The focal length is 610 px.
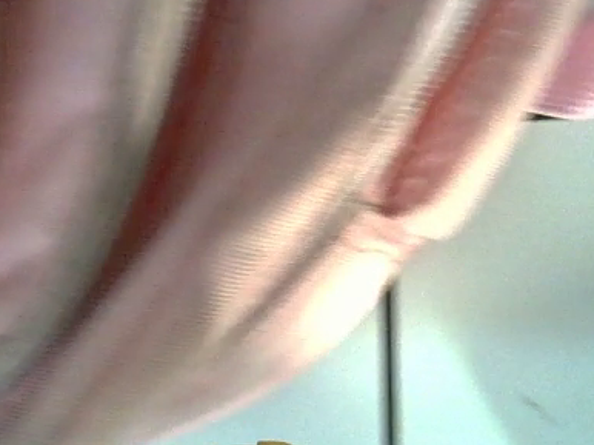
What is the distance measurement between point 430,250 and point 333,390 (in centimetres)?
5.0

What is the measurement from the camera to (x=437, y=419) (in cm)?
17.2

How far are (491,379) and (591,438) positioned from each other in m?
0.03

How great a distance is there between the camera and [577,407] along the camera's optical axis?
16.6 centimetres

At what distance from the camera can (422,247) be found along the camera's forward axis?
0.581ft

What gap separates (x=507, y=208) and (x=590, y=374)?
0.161 ft

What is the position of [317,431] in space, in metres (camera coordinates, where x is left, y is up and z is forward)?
(-0.006, -0.062, 0.178)

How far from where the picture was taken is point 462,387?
17.2cm

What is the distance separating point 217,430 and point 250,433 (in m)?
0.01

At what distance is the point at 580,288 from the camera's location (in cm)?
16.9

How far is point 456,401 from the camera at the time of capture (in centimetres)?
17.2

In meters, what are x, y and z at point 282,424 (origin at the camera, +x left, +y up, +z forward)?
(0.004, -0.061, 0.180)

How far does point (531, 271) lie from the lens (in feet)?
0.56

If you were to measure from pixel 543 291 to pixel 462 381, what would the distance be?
0.108 feet

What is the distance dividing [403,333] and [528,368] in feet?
0.11

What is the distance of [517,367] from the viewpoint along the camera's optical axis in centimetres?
17.0

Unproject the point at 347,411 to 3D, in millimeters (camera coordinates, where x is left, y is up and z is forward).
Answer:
(-15, -55, 177)

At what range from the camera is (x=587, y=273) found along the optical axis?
0.17m
